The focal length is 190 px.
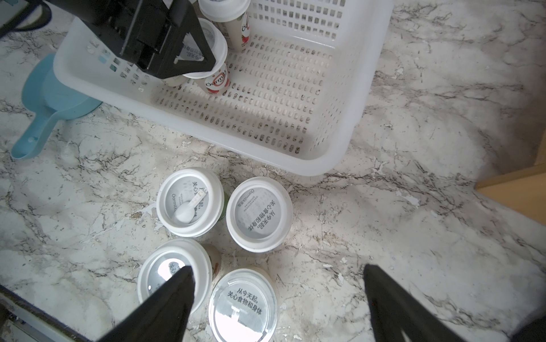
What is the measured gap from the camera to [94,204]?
0.955ft

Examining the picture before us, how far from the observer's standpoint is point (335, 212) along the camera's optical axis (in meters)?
0.262

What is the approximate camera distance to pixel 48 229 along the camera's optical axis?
287 millimetres

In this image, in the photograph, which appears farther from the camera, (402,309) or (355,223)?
(355,223)

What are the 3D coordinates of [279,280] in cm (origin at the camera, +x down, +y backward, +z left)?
(13.3, -24.8, -0.7)

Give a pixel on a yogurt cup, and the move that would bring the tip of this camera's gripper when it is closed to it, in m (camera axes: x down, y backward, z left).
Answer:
(218,79), offset (-0.171, -0.177, 0.081)

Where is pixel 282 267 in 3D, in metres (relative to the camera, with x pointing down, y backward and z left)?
(0.119, -0.251, -0.011)

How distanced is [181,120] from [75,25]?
0.579ft

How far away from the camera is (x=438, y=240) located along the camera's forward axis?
24.5cm

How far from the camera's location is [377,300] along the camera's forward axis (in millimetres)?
88

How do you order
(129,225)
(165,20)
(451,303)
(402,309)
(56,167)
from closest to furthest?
1. (402,309)
2. (165,20)
3. (451,303)
4. (129,225)
5. (56,167)

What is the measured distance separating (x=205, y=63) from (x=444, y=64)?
1.171ft

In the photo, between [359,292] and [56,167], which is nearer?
[359,292]

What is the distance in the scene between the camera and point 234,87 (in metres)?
0.316

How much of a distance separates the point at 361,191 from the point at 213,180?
197mm

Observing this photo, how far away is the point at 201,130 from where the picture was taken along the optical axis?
187mm

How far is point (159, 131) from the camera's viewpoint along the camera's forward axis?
0.310 m

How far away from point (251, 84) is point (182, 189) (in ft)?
0.628
